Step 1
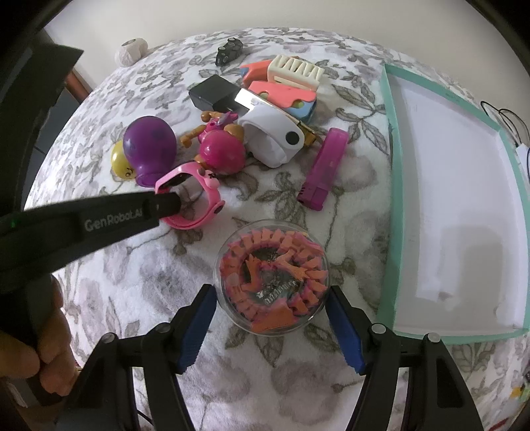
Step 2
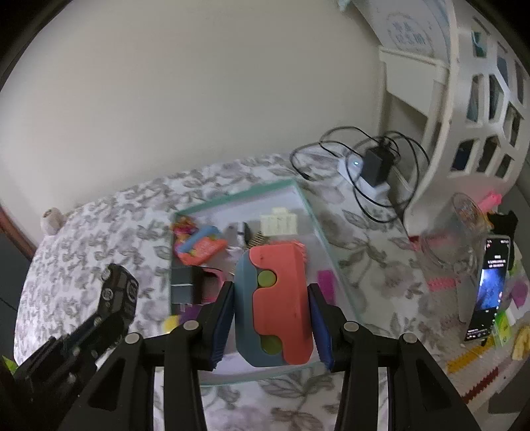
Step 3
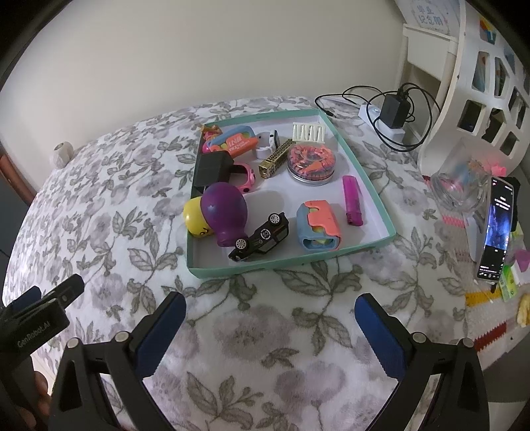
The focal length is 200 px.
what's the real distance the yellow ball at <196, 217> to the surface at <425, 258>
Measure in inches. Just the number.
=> 11.5
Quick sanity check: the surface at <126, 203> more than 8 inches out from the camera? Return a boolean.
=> true
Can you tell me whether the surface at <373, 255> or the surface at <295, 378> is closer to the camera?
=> surface at <295, 378>
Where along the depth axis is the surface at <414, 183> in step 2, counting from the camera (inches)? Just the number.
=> 13.2
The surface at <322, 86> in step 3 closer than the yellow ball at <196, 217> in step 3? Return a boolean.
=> false
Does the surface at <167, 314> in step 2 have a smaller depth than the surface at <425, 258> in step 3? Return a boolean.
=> false
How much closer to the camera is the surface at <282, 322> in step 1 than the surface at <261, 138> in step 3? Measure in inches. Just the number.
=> 8.7
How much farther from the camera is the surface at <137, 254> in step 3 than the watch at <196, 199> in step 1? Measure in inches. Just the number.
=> 3.1
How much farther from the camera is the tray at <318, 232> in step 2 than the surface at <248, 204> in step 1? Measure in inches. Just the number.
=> 5.8
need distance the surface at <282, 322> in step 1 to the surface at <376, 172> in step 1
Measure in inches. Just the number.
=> 5.4
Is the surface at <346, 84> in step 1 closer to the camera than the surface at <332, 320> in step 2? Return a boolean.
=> false
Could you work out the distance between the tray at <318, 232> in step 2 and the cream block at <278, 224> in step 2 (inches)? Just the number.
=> 2.5
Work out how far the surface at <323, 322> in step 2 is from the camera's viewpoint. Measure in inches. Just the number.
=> 3.3
